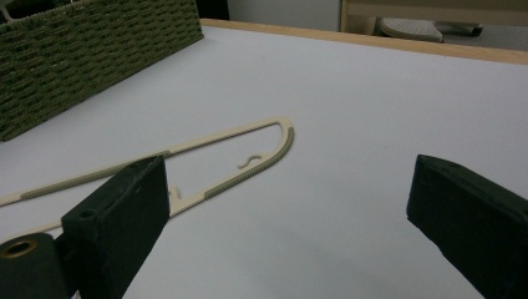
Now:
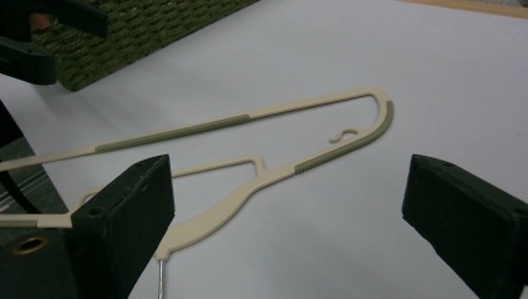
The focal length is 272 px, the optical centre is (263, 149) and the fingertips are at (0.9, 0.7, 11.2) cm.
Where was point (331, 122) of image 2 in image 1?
[241, 150]
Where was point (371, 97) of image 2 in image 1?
[277, 125]
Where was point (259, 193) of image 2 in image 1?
[172, 220]
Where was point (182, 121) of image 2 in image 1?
[108, 161]
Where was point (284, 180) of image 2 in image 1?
[195, 206]
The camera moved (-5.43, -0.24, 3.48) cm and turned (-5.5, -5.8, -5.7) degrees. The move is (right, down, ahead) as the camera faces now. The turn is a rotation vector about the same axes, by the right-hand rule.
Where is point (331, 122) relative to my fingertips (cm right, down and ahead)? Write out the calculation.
Match in image 1: (241, 150)
Lens distortion: small
With the camera's turn undone = (241, 150) rotated by (5.5, 5.8, 5.7) degrees = (270, 123)
Shift in x = 270 - 331 = -61 px
Pixels from centre = 270 - 263 = 7 px
Depth = (focal length × move right - pixels from centre × move ahead) / shift = (272 × (-5.43) - 7 × 3.48) / (-61) = (-1476.96 - 24.36) / (-61) = -1501.32 / (-61) = 24.6 cm
Right of the camera = (x - centre x) × depth / focal length = (331 - 263) × 24.6 / 272 = 6.2 cm
Down from the camera = (y - centre y) × depth / focal length = (122 - 149) × 24.6 / 272 = -2.4 cm
From the fingertips = (right, down, depth) - fingertips = (6.2, -2.4, 24.6) - (0.9, 0.7, 11.2) = (5.3, -3.1, 13.4) cm
Is that point where the fingertips would close? no
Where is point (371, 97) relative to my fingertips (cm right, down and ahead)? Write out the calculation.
Match in image 1: (277, 125)
Lens distortion: small
With the camera's turn undone = (277, 125) rotated by (5.5, 5.8, 5.7) degrees = (309, 101)
Shift in x = 309 - 371 = -62 px
Pixels from centre = 309 - 263 = 46 px
Depth = (focal length × move right - pixels from centre × move ahead) / shift = (272 × (-5.43) - 46 × 3.48) / (-62) = (-1476.96 - 160.08) / (-62) = -1637.04 / (-62) = 26.4 cm
Right of the camera = (x - centre x) × depth / focal length = (371 - 263) × 26.4 / 272 = 10.5 cm
Down from the camera = (y - centre y) × depth / focal length = (97 - 149) × 26.4 / 272 = -5.0 cm
From the fingertips = (right, down, depth) - fingertips = (10.5, -5.0, 26.4) - (0.9, 0.7, 11.2) = (9.6, -5.7, 15.2) cm
Is that point where the fingertips would close? no
